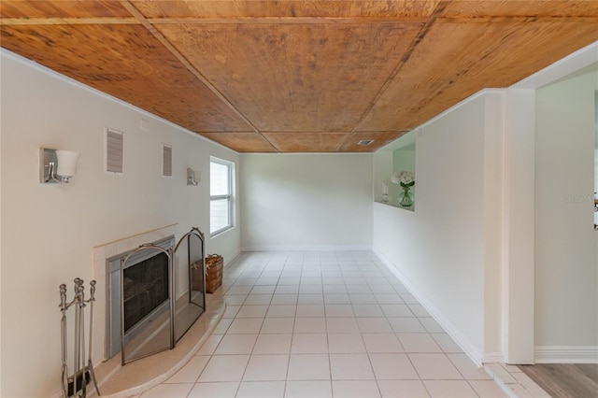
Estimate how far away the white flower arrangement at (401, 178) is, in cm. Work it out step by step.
Opposite edges: (391, 179), (414, 179)
Actual size ≈ 39.1 cm
Apparent size = 414 - 391 = 23 px
Focal length ≈ 250 px
Distance from the camera = focal length × actual size / apparent size = 250 × 39.1 / 23 = 425.0 cm
